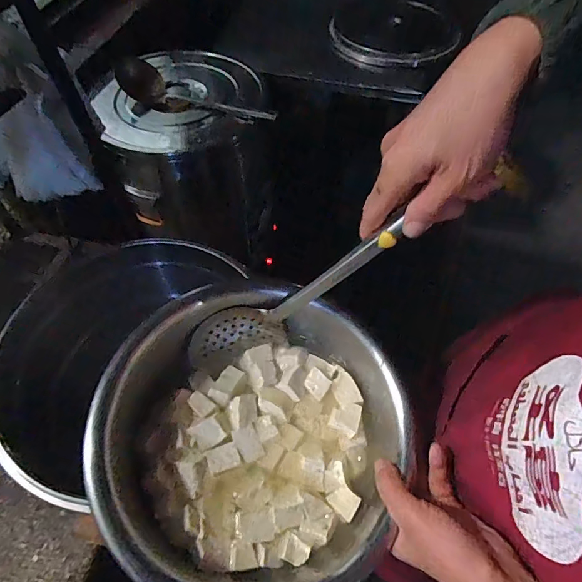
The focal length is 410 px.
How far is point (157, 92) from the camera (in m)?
0.870
